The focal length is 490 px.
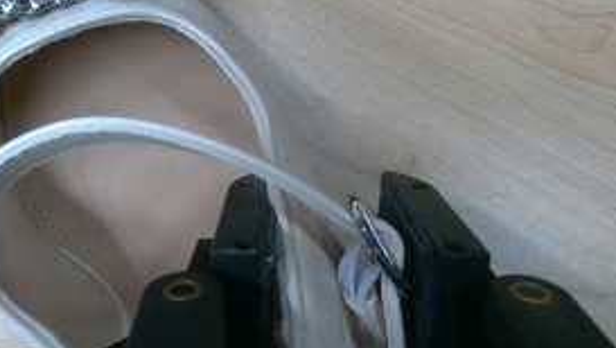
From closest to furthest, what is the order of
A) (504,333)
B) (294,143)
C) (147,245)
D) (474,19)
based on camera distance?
(504,333), (294,143), (147,245), (474,19)

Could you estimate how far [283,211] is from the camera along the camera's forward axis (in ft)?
0.30

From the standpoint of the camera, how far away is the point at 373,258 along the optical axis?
8.7 centimetres

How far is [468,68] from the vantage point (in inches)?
6.16

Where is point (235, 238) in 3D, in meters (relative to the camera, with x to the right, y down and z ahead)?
(-0.012, 0.011, 0.079)

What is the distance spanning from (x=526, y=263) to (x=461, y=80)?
58 mm

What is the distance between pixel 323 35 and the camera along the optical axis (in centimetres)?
15.9

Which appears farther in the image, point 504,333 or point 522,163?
point 522,163

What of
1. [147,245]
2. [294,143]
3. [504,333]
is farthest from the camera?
[147,245]

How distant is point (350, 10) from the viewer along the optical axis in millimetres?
161

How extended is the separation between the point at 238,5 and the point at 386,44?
50 mm

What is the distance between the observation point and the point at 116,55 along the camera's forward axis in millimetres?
156

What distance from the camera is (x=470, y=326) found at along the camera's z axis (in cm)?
7.9

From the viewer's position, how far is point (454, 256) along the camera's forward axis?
0.08 metres

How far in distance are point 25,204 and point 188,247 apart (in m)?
0.04

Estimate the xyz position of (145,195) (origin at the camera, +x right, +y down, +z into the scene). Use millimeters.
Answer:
(-49, 6, 144)

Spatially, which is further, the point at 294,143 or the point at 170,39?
the point at 170,39

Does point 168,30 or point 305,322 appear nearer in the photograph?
point 305,322

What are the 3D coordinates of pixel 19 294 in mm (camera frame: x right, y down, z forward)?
(-68, 28, 110)

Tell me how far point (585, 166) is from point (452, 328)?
95 mm

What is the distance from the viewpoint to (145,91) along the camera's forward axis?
0.15 m

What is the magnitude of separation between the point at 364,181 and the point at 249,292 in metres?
0.08
